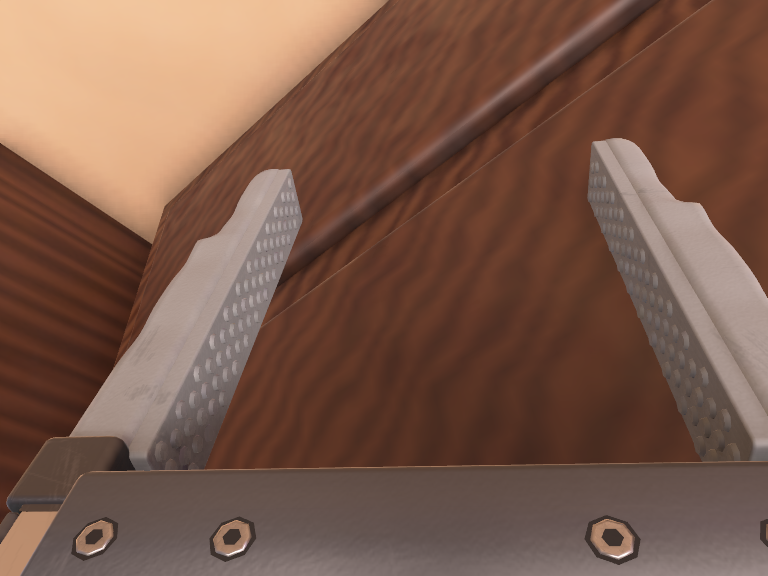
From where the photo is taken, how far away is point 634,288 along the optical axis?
120 millimetres

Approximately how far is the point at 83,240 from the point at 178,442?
562 millimetres

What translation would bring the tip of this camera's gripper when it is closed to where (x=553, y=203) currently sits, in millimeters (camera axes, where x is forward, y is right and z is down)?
(51, 47, -2)

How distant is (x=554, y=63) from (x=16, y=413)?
436 mm

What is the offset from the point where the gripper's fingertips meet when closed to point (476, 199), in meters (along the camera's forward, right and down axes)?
(0.083, 0.024, -0.008)

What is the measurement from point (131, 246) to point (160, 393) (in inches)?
23.25

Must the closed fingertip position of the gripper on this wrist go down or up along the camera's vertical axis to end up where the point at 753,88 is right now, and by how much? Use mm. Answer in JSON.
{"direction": "up", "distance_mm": 33}

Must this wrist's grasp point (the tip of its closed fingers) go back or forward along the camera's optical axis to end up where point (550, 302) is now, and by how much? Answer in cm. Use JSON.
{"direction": "forward", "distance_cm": 2.7}

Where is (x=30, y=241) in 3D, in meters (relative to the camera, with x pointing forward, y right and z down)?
(0.532, -0.319, -0.042)

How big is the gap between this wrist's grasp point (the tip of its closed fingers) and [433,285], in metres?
0.076

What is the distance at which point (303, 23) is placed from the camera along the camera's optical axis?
1.711ft

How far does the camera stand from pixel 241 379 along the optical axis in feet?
0.967

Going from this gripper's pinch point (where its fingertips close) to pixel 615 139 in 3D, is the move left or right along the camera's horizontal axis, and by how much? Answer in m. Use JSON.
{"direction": "right", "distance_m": 0.044}

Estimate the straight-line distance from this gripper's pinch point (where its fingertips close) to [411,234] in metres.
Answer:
0.101

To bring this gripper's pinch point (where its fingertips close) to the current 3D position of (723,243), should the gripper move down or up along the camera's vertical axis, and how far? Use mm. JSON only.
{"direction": "down", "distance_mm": 21}

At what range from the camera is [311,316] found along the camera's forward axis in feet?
0.931

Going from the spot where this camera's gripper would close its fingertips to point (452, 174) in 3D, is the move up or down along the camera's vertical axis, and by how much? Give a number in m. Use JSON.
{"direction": "up", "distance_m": 0.028}

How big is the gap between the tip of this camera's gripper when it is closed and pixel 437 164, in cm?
14.8

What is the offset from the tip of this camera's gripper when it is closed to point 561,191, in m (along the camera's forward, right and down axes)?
(0.052, 0.050, -0.006)

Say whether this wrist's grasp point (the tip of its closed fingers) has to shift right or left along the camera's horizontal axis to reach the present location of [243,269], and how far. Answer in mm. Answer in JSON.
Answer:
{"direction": "left", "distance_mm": 45}
